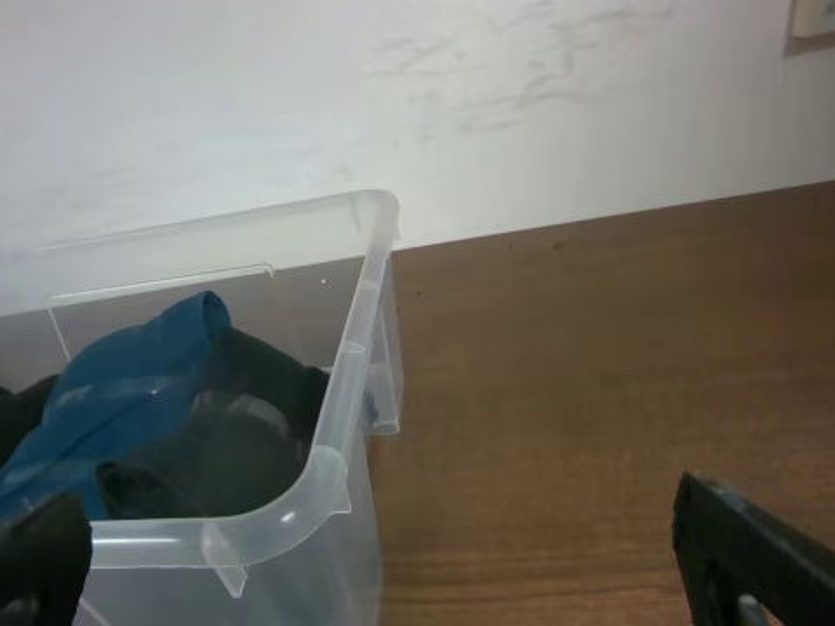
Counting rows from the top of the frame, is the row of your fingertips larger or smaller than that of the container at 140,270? Larger.
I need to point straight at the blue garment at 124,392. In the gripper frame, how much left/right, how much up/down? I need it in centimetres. Left 14.1 cm, down 11.4 cm.
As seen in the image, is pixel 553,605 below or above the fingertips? Below.
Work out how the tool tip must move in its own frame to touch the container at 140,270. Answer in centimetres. Left 16.5 cm, down 7.7 cm, forward 32.5 cm.
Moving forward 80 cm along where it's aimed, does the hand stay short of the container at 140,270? No.
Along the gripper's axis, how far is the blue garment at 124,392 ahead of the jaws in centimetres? Approximately 21.5 cm.
